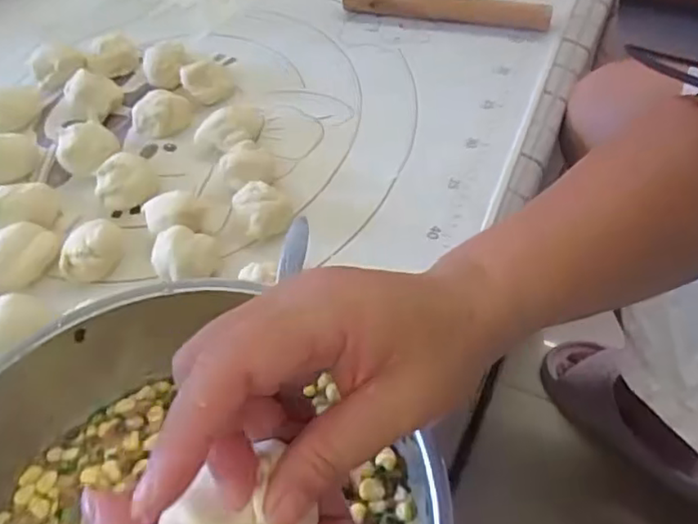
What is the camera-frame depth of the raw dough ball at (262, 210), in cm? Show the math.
Edges: (231, 213), (293, 213)
Physical size across the line of sight ≈ 4.7 cm
Size in pixels = 293 - 231 = 62 px
Focal length ≈ 630 px
Depth = focal length * physical size / size in pixels = 630 * 4.7 / 62 = 47.8 cm
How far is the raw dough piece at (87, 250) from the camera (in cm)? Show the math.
Edges: (60, 250), (124, 250)
Physical size across the line of sight ≈ 4.6 cm
Size in pixels = 124 - 60 = 64 px
Depth = focal length * physical size / size in pixels = 630 * 4.6 / 64 = 45.3 cm
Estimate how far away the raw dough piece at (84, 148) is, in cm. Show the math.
Edges: (62, 168), (107, 128)
Physical size across the line of sight ≈ 4.9 cm
Size in pixels = sqrt((107 - 62)^2 + (168 - 128)^2) = 60 px
Depth = focal length * physical size / size in pixels = 630 * 4.9 / 60 = 51.5 cm
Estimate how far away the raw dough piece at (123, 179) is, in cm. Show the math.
Edges: (99, 201), (149, 163)
Physical size across the line of sight ≈ 5.0 cm
Size in pixels = sqrt((149 - 99)^2 + (201 - 163)^2) = 63 px
Depth = focal length * physical size / size in pixels = 630 * 5.0 / 63 = 50.0 cm
